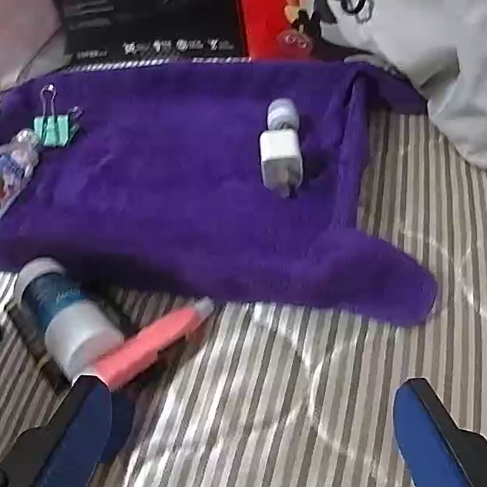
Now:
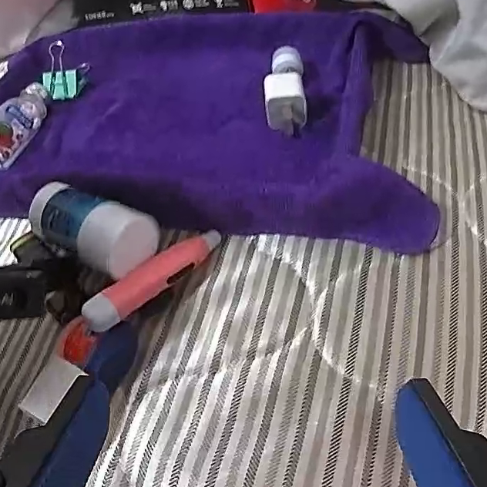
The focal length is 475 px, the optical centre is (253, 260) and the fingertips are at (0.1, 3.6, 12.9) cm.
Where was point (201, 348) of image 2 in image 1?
[198, 422]
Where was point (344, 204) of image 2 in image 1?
[341, 279]
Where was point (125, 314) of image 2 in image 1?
[117, 385]
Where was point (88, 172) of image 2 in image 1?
[80, 228]
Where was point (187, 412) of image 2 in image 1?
[185, 484]
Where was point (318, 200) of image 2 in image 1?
[316, 277]
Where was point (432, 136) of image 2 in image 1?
[429, 195]
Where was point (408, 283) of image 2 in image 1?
[403, 355]
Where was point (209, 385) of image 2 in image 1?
[206, 458]
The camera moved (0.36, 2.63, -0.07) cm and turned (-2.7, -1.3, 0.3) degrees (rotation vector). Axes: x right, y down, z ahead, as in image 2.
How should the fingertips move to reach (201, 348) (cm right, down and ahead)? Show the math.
In image 1: (198, 422)
Lens distortion: too large to triangulate
Depth ~ 23.1 cm
Right of the camera = (x - centre x) * depth / focal length = (201 - 253) * 23.1 / 475 = -2.5 cm
Down from the camera = (y - centre y) * depth / focal length = (348 - 260) * 23.1 / 475 = 4.3 cm
Offset = (right, down, depth) - fingertips = (-2.5, 4.3, 23.1) - (0.1, 3.6, 12.9) = (-2.6, 0.7, 10.2) cm
Between the fingers? no
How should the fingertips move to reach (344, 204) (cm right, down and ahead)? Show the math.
In image 1: (341, 279)
Lens distortion: small
Without the rotation = (341, 279) rotated by (2.7, 1.3, -0.3) degrees = (352, 256)
Parallax in y = 256 - 204 = 52 px
Pixels from centre = 256 - 260 = -4 px
Depth = (focal length * move down - pixels from centre * move ahead) / parallax = (475 * 2.63 - (-4) * (-0.07)) / 52 = (1249.25 - 0.28) / 52 = 1248.97 / 52 = 24.0 cm
Right of the camera = (x - centre x) * depth / focal length = (344 - 253) * 24.0 / 475 = 4.6 cm
Down from the camera = (y - centre y) * depth / focal length = (204 - 260) * 24.0 / 475 = -2.8 cm
Offset = (right, down, depth) - fingertips = (4.6, -2.8, 24.0) - (0.1, 3.6, 12.9) = (4.5, -6.4, 11.1) cm
Between the fingers? no
